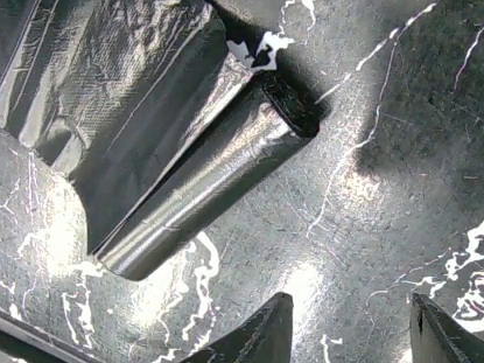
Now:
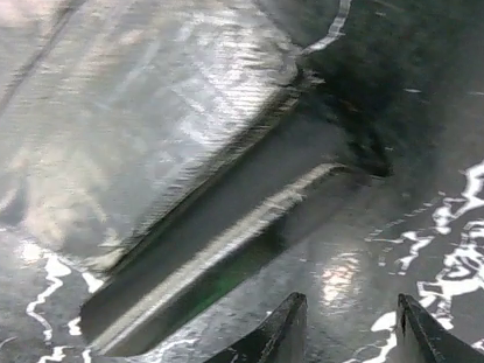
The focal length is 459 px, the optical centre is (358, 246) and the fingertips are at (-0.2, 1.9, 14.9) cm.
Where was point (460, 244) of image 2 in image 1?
[467, 290]
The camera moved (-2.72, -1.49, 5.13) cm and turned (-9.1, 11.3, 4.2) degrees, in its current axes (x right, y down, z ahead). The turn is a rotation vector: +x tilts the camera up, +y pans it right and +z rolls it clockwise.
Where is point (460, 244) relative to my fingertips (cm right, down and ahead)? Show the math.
In image 1: (467, 290)
Lens distortion: small
With the camera's turn undone = (467, 290) rotated by (9.1, -11.3, -4.2) degrees = (374, 212)
Disparity in x = 374 − 460 = -86 px
Pixels from centre = 374 − 358 = 16 px
Depth = (focal length × move right − pixels from centre × move ahead) ÷ disparity = (459 × (-2.72) − 16 × 5.13) ÷ (-86) = (-1248.48 − 82.08) ÷ (-86) = -1330.56 ÷ (-86) = 15.5 cm
Right of the camera = (x − centre x) × depth ÷ focal length = (460 − 358) × 15.5 ÷ 459 = 3.4 cm
Down from the camera = (y − centre y) × depth ÷ focal length = (244 − 246) × 15.5 ÷ 459 = -0.1 cm
Offset = (right, down, depth) − fingertips = (3.4, -0.1, 15.5) − (-0.2, 1.9, 14.9) = (3.6, -2.0, 0.6) cm
Between the fingers? no
